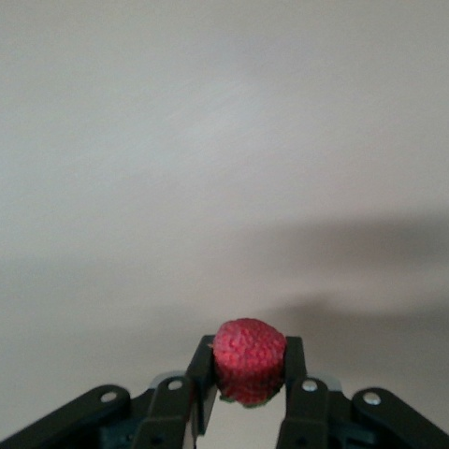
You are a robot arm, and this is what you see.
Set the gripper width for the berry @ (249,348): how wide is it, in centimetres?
I'd put it at 2.6 centimetres.

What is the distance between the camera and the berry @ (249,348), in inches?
It's 5.3 inches away.

